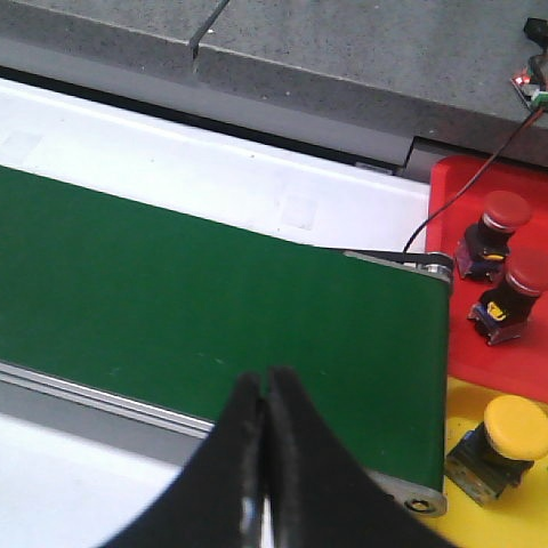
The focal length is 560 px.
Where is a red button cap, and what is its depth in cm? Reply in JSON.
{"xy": [532, 271], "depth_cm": 39.0}
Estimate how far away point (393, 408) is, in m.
0.32
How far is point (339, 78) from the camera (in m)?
0.50
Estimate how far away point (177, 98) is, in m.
0.58
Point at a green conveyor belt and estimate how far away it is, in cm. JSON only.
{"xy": [139, 301], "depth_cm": 35.0}
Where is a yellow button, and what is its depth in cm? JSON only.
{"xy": [520, 428], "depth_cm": 31.1}
